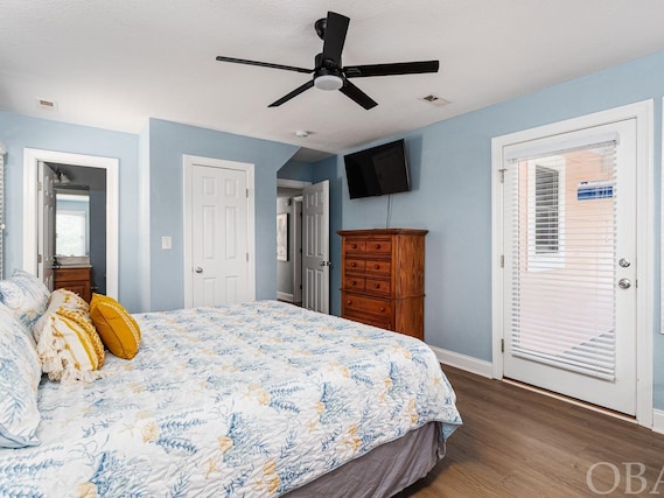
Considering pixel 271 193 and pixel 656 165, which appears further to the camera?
pixel 271 193

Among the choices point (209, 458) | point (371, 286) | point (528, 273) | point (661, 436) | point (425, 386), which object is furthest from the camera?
point (371, 286)

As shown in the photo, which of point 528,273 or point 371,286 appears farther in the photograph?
point 371,286

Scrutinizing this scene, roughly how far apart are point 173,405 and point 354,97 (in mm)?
2026

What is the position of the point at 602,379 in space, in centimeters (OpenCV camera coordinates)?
(198, 95, 261)

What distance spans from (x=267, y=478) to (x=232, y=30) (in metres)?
2.32

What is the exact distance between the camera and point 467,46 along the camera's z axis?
2.32m

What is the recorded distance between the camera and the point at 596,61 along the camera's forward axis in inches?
97.3

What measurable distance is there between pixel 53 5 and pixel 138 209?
2515 millimetres

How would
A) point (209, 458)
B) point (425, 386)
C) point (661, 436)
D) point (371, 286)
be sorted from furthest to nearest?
point (371, 286)
point (661, 436)
point (425, 386)
point (209, 458)

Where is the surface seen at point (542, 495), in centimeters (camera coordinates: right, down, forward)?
(103, 120, 176)

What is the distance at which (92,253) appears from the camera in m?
5.96

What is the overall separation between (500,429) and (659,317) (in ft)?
4.19

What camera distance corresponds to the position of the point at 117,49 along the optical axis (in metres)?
2.45

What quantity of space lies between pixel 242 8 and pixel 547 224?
2.67 meters

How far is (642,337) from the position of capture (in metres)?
2.40

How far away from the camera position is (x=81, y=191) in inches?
233

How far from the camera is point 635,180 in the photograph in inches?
96.0

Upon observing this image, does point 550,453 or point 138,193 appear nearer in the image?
point 550,453

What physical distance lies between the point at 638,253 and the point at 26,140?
537 cm

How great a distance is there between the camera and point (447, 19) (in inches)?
80.4

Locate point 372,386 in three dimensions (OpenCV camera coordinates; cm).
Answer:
(18, 62, 165)

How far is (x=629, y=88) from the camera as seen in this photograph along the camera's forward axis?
247 cm
